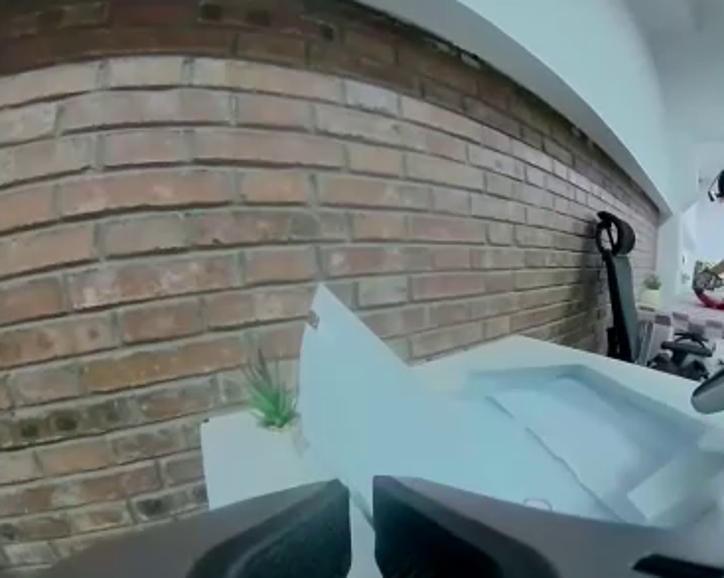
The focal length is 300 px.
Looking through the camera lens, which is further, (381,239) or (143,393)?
(381,239)

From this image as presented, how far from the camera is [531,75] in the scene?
61.3cm

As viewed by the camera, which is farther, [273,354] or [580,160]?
[580,160]

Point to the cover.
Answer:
[328, 361]

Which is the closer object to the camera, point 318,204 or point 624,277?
point 318,204

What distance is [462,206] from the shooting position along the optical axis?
2.061ft

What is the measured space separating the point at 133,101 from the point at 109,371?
14.31 inches

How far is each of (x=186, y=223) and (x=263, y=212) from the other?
0.108 meters

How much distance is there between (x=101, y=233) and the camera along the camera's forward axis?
1.021 feet

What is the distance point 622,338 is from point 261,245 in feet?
3.780

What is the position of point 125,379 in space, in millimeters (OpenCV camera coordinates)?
(-322, 113, 327)

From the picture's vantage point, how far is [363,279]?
20.22 inches

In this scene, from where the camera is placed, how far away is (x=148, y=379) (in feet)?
1.130

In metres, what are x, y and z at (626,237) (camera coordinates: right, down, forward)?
(0.971, -0.222, 0.900)

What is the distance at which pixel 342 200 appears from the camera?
0.483 meters

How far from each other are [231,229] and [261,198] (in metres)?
0.063

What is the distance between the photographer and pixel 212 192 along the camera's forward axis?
1.254ft

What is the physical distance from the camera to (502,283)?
723mm
